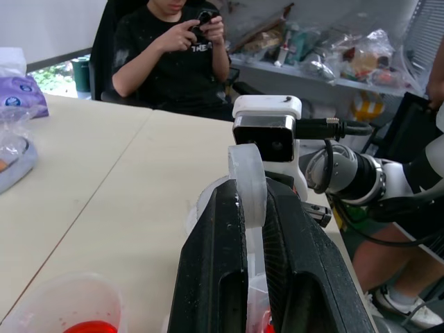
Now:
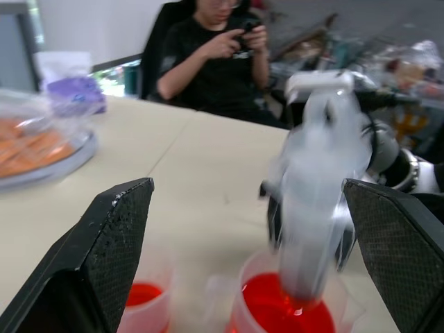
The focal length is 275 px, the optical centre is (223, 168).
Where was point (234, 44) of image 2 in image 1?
[190, 35]
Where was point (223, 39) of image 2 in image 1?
[178, 30]
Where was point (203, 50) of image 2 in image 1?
[158, 43]
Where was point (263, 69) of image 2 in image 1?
[224, 62]
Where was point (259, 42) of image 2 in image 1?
[217, 34]
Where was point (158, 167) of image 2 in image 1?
[110, 177]
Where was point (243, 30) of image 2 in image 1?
[198, 21]
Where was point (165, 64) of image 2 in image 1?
[118, 59]
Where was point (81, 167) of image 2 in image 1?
[18, 183]
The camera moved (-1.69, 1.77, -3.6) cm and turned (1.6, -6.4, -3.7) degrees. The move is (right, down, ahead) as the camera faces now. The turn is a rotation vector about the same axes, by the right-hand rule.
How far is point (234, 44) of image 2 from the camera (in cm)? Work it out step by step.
Match in image 1: (190, 35)
Lens distortion: small
Without the rotation = (190, 35) rotated by (-1.6, 6.4, 3.7) degrees = (229, 44)
Parallax in x = 229 − 234 = -5 px, too small to triangulate
Estimated depth ≈ 95.8 cm
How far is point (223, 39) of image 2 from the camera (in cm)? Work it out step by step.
Match in image 1: (178, 30)
Lens distortion: small
Without the rotation = (178, 30) rotated by (-1.6, 6.4, 3.7) degrees = (218, 39)
Parallax in x = 218 − 223 = -5 px, too small to triangulate
Estimated depth ≈ 94.9 cm
